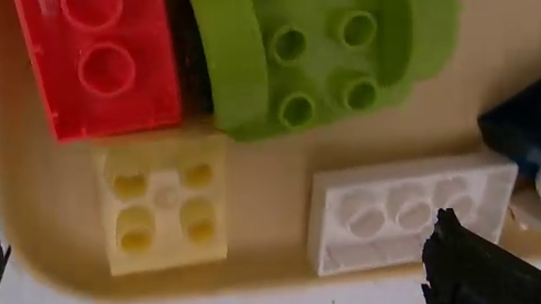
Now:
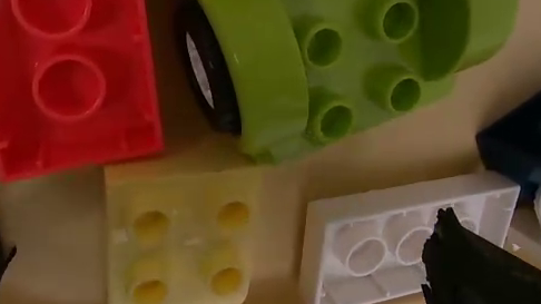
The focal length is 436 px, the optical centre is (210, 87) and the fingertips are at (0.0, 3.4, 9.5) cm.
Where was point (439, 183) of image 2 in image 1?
[439, 160]
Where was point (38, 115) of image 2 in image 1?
[83, 91]
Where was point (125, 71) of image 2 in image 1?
[150, 56]
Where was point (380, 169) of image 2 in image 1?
[382, 147]
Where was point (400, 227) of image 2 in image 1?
[399, 199]
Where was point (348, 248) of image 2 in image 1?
[350, 215]
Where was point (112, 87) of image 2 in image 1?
[141, 69]
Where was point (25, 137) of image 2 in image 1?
[72, 109]
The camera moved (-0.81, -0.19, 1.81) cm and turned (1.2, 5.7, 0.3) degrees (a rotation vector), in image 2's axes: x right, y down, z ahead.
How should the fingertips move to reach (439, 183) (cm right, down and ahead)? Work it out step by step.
Match in image 1: (439, 160)
Lens distortion: small
Without the rotation = (439, 160) rotated by (-1.2, -5.7, -0.3) degrees = (387, 165)
Disparity in x = 387 - 439 = -52 px
Pixels from centre = 387 - 210 = 177 px
Depth = (focal length * move right - pixels from centre * move ahead) / disparity = (436 * (-0.81) - 177 * 1.81) / (-52) = (-353.16 - 320.37) / (-52) = -673.53 / (-52) = 13.0 cm
Right of the camera = (x - centre x) * depth / focal length = (439 - 210) * 13.0 / 436 = 6.8 cm
Down from the camera = (y - centre y) * depth / focal length = (183 - 87) * 13.0 / 436 = 2.9 cm
From the fingertips = (right, down, depth) - fingertips = (6.8, 2.9, 13.0) - (0.0, 3.4, 9.5) = (6.8, -0.5, 3.5) cm
If I closed now, would that point be between the fingertips? no
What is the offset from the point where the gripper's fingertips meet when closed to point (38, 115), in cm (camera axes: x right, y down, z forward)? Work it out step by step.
Match in image 1: (83, 91)
Lens distortion: small
Without the rotation = (83, 91) rotated by (-1.2, -5.7, -0.3) degrees = (34, 101)
Disparity in y = 101 - 115 = -14 px
Pixels from centre = 101 - 87 = 14 px
Depth = (focal length * move down - pixels from centre * move ahead) / disparity = (436 * (-0.19) - 14 * 1.81) / (-14) = (-82.84 - 25.34) / (-14) = -108.18 / (-14) = 7.7 cm
Right of the camera = (x - centre x) * depth / focal length = (38 - 210) * 7.7 / 436 = -3.0 cm
Down from the camera = (y - centre y) * depth / focal length = (115 - 87) * 7.7 / 436 = 0.5 cm
From the fingertips = (right, down, depth) - fingertips = (-3.0, 0.5, 7.7) - (0.0, 3.4, 9.5) = (-3.0, -2.9, -1.8) cm
If I closed now, would that point be between the fingertips? no
